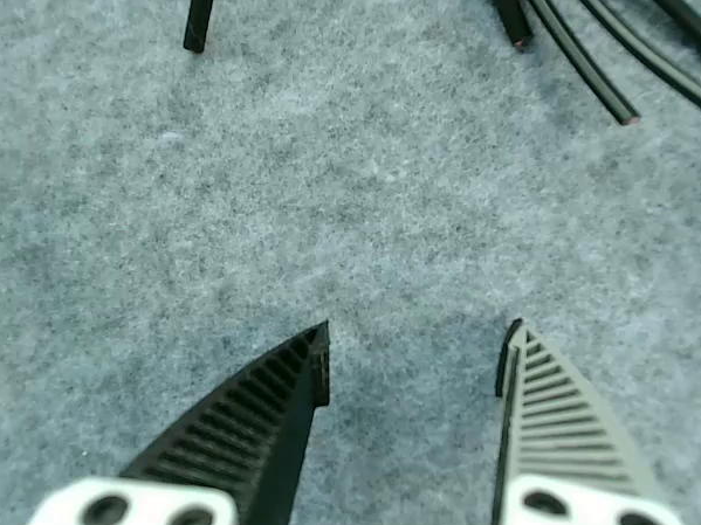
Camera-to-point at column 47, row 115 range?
Roughly 5.8 inches.
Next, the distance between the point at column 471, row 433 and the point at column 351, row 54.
Roughly 3.8 inches.
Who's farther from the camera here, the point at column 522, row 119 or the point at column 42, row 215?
The point at column 42, row 215.
